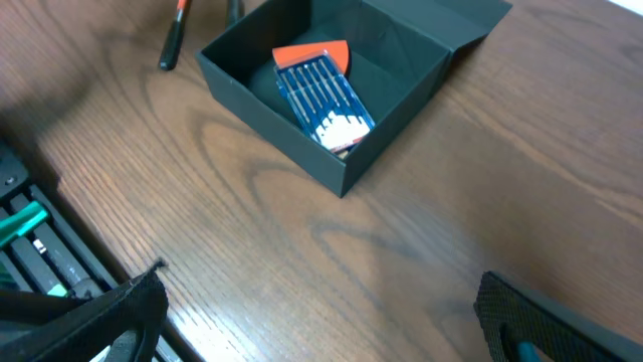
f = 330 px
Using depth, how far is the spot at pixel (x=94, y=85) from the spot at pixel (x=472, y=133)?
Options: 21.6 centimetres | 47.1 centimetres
47.1 centimetres
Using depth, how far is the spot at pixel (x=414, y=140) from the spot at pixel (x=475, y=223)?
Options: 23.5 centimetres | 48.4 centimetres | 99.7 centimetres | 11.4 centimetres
11.4 centimetres
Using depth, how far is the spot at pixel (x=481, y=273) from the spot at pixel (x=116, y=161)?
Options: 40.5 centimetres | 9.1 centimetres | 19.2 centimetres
40.5 centimetres
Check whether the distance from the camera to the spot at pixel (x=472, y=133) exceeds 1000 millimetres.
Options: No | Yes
No
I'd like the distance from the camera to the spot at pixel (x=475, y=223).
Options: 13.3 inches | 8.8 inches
13.3 inches
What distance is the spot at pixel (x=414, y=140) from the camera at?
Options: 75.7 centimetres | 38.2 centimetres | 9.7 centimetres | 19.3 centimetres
38.2 centimetres
